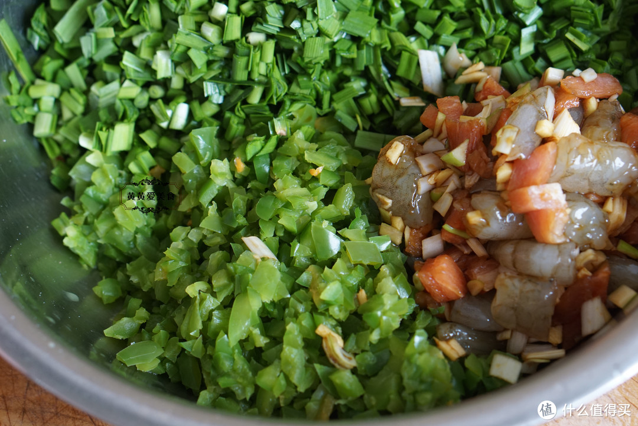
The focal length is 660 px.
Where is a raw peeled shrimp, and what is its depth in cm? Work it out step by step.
Pixel: (401, 184)
Edges: (390, 141), (413, 227)
Size in the image = sqrt((413 - 390)**2 + (227 - 141)**2) = 89 px
True size ~ 3.0 cm
Distance = focal length * true size / size in the image = 660 * 3.0 / 89 = 22.2 cm
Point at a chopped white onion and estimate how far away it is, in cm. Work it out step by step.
Pixel: (430, 72)
Edges: (425, 49), (438, 96)
Size in the image = sqrt((438 - 425)**2 + (96 - 49)**2) = 49 px
True size ~ 1.8 cm
Distance = focal length * true size / size in the image = 660 * 1.8 / 49 = 24.2 cm
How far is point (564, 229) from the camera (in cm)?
19.1
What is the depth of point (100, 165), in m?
0.255
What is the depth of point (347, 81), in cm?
25.3
